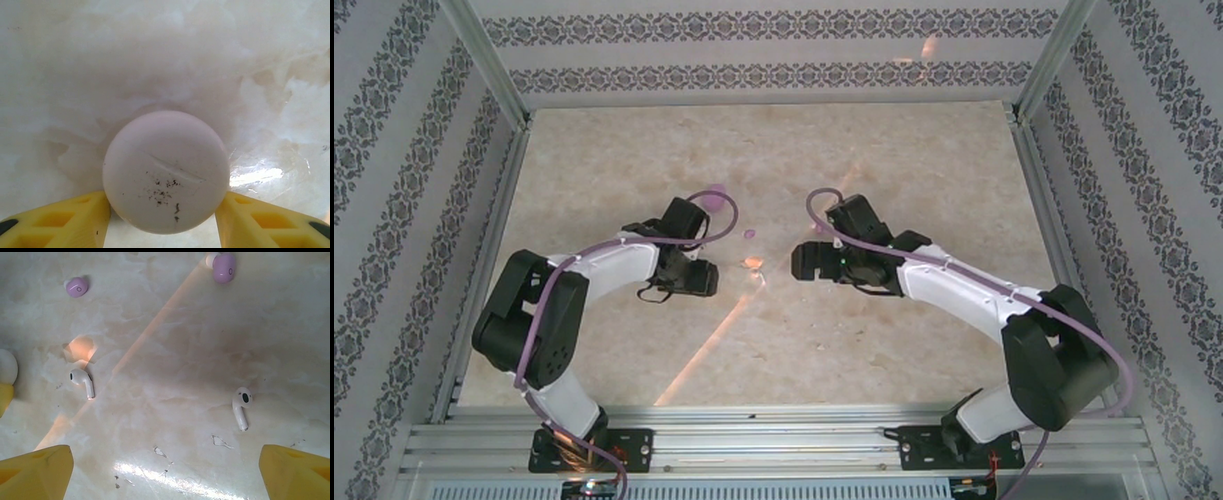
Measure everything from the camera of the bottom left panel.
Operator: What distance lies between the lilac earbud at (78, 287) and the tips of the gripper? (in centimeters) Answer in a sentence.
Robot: The gap between the jaw tips and the lilac earbud at (78, 287) is about 18.2 cm.
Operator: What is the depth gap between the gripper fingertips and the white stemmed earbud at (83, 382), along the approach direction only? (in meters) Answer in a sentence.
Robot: The approach depth from the fingertips to the white stemmed earbud at (83, 382) is about 0.112 m.
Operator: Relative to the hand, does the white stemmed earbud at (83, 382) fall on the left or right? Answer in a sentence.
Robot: Compared with the jaws, the white stemmed earbud at (83, 382) is off to the left.
